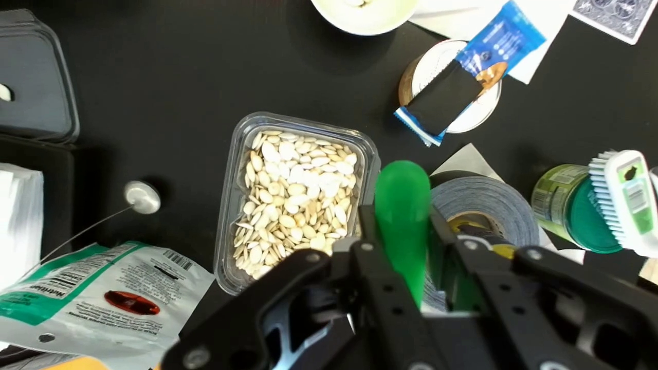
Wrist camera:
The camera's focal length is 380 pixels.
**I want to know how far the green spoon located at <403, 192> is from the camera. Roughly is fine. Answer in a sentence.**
In camera coordinates, the green spoon located at <403, 192> has a depth of 147 mm.

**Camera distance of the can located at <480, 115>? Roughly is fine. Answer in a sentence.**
As far as I can tell, the can located at <480, 115> is 364 mm from the camera.

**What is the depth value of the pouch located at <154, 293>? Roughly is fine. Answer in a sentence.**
The pouch located at <154, 293> appears at a camera distance of 338 mm.

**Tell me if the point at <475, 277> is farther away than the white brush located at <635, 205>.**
No

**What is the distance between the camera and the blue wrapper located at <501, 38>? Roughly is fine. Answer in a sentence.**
The camera sees the blue wrapper located at <501, 38> at a depth of 337 mm.

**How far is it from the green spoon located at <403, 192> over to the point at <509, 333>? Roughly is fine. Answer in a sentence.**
A string stretched from the green spoon located at <403, 192> to the point at <509, 333> would measure 75 mm.

